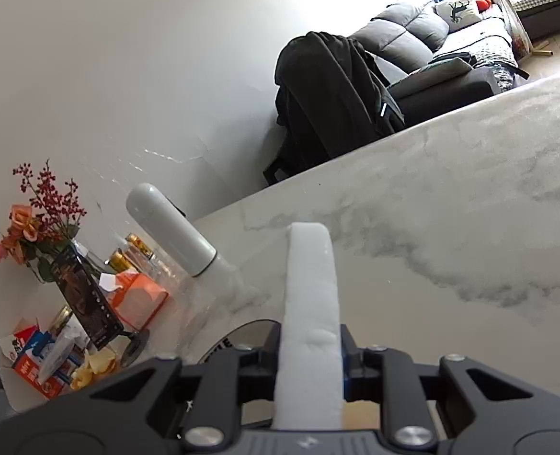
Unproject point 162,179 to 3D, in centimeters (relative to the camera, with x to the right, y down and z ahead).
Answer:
(-37.3, -15.3, 108.1)

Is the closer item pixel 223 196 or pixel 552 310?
pixel 552 310

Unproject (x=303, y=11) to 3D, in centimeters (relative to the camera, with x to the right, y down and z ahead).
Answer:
(10.5, -120.6, 172.9)

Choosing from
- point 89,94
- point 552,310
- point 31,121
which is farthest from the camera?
point 89,94

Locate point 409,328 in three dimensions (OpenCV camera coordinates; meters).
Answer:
(0.089, 0.070, 0.229)

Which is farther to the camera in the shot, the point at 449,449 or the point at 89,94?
the point at 89,94

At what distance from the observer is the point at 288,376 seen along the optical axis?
8.4 centimetres

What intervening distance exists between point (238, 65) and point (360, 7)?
57.06 inches

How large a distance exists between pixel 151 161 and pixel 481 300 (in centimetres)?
104.8

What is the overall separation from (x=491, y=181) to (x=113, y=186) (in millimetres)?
975

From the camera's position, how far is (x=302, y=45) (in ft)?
3.58

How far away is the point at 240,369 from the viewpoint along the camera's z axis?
87 millimetres

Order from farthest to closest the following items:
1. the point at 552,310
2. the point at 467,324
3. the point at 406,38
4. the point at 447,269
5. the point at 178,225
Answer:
the point at 406,38 > the point at 178,225 > the point at 447,269 > the point at 467,324 > the point at 552,310

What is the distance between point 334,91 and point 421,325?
3.041 ft

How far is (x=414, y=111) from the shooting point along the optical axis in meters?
1.07

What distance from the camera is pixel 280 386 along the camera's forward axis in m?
0.08

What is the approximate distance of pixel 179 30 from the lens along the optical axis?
1.20 m

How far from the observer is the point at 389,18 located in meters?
2.17

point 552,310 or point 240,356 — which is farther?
point 552,310

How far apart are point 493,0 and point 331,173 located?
3.16m

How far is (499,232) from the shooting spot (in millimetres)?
231

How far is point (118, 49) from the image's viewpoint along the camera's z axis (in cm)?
102.0

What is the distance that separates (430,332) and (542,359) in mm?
82
